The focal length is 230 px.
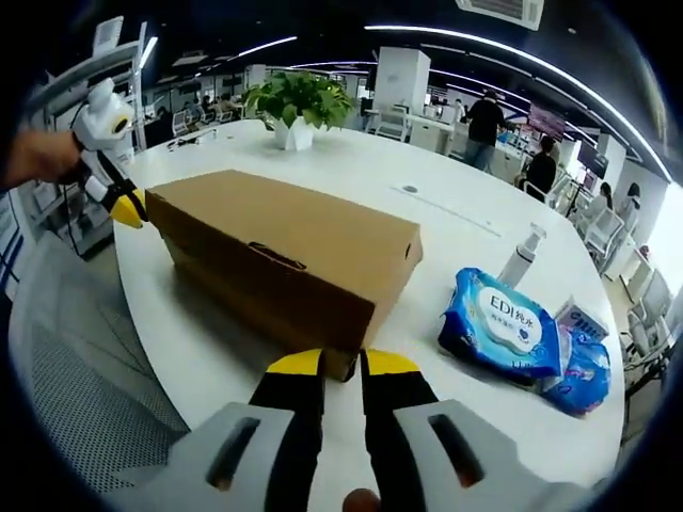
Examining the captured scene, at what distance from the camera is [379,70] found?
12.936 ft

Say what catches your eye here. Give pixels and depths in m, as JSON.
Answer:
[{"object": "small spray bottle", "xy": [524, 256], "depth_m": 0.218}, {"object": "potted plant", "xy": [296, 107], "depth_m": 0.563}]

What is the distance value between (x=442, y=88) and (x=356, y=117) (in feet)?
9.709

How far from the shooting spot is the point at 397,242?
6.59 inches

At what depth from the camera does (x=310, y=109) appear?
0.594 metres

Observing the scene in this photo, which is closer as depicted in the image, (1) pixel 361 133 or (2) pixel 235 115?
(1) pixel 361 133

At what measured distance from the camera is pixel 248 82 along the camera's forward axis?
4.856 metres

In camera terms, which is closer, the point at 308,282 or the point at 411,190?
the point at 308,282

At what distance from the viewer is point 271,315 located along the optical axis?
0.154 m

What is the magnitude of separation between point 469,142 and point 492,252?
2.548 metres

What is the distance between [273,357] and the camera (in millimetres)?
193

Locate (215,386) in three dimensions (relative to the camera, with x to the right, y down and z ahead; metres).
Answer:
(-0.119, 0.126, 0.158)

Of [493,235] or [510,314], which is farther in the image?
[493,235]

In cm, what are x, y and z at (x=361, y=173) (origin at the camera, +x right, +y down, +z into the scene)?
(5.3, -21.5, 58.6)

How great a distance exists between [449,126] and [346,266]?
361.2 centimetres

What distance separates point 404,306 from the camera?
0.255m

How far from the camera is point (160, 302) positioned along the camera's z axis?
215 millimetres

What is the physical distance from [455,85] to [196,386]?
704.8 centimetres
